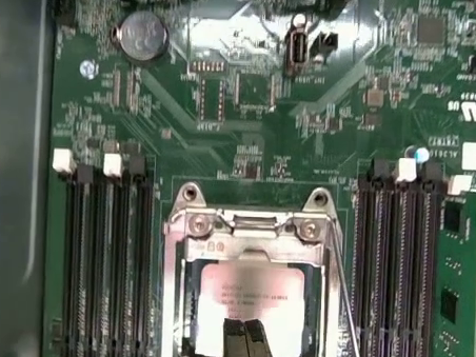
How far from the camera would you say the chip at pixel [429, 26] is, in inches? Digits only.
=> 7.0
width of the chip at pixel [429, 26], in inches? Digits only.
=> 0.5
